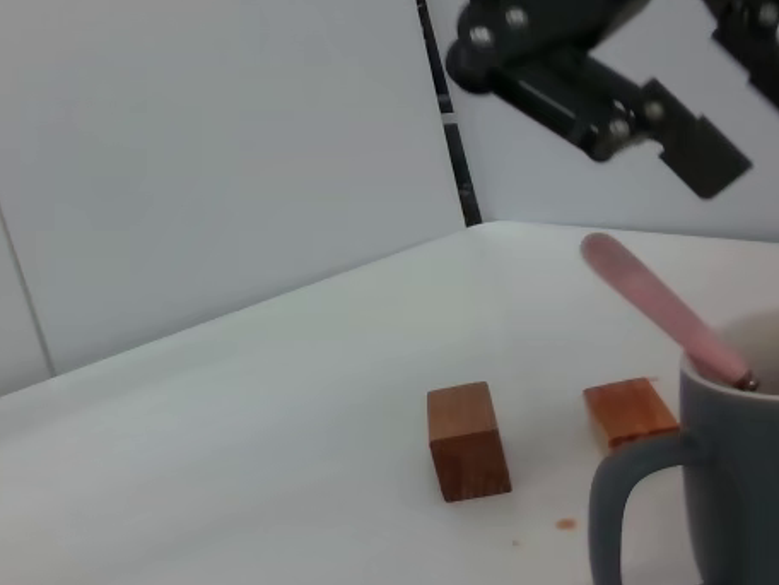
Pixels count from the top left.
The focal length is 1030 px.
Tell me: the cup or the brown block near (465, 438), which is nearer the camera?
the cup
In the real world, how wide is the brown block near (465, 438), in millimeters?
29 millimetres
